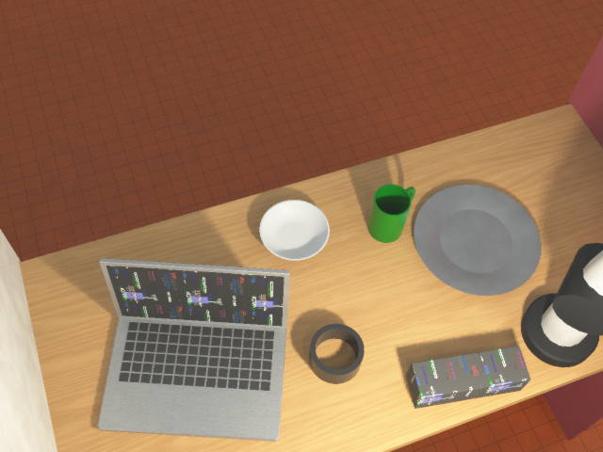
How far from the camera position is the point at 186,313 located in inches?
51.28

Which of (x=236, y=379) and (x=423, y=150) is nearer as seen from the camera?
(x=236, y=379)

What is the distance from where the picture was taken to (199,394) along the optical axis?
1.264 metres

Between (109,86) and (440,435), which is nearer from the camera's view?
(440,435)

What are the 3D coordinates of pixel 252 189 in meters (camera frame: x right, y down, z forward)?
(-0.170, -0.125, 2.513)

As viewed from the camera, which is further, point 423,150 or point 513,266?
point 423,150

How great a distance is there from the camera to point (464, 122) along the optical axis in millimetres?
2697

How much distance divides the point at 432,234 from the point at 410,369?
300 millimetres

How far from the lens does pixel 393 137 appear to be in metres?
2.650

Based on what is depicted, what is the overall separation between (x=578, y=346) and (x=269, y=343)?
553 millimetres

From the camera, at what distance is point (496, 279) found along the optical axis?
4.597ft

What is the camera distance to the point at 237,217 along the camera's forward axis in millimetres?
1461

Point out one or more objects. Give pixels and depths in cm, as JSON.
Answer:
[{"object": "bowl", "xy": [294, 230], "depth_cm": 144.6}, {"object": "laptop", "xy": [196, 349], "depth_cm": 130.4}, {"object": "mug", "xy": [391, 204], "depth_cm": 144.8}]

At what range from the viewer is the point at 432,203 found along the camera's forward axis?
4.854 feet

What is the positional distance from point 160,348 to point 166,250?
206mm

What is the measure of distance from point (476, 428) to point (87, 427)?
1266mm

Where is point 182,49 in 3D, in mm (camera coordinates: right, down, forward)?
(-461, -684, 2828)

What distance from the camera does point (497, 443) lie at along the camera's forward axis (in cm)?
210.4
